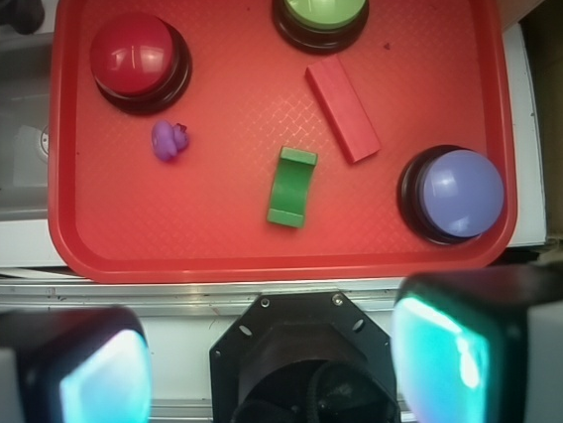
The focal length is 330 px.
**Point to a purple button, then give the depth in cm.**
(458, 195), 25.8cm

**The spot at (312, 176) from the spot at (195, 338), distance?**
17.1cm.

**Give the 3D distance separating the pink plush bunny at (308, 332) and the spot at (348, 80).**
No pink plush bunny in view.

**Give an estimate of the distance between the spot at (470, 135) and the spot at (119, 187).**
31.6cm.

